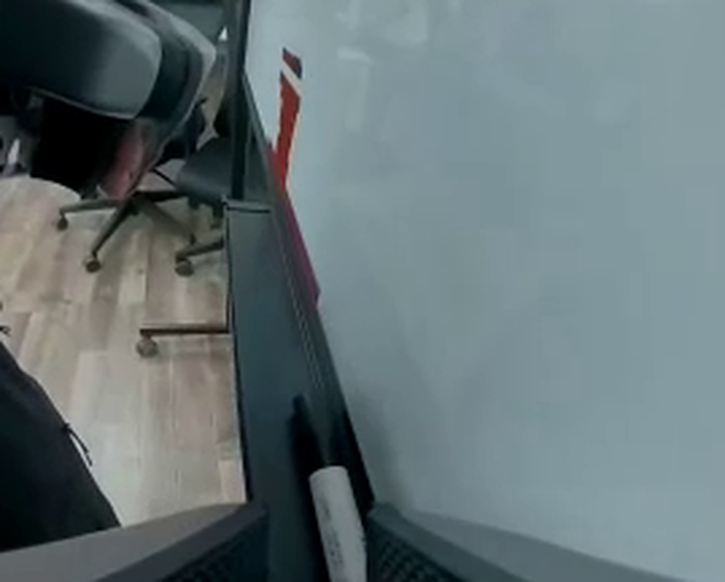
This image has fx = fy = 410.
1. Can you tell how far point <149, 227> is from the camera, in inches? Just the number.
84.0
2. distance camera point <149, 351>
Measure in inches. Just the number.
63.2
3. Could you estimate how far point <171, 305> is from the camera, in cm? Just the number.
179.0
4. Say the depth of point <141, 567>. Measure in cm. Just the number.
5.4
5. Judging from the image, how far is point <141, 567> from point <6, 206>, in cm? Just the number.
334.1
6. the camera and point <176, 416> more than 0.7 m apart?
yep
